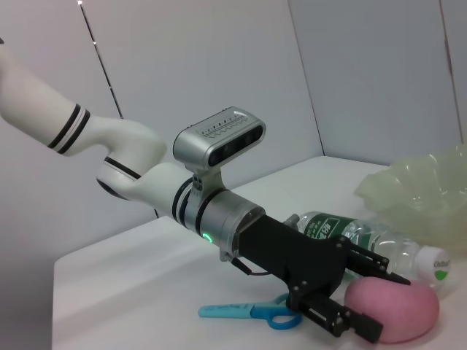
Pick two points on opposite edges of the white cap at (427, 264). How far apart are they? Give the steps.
Actual size ≈ 2.9 cm
Opposite edges: (415, 263), (449, 268)
Size in pixels = √((449 - 415)² + (268 - 263)²) = 34 px
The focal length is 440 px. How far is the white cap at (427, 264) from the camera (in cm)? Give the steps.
Distance = focal length · actual size / size in pixels = 440 · 2.9 / 34 = 37.5 cm
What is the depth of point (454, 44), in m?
0.589
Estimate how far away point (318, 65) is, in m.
0.908
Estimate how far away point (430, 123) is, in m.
0.681
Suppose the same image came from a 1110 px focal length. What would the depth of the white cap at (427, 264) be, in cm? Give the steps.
Distance = focal length · actual size / size in pixels = 1110 · 2.9 / 34 = 94.7 cm
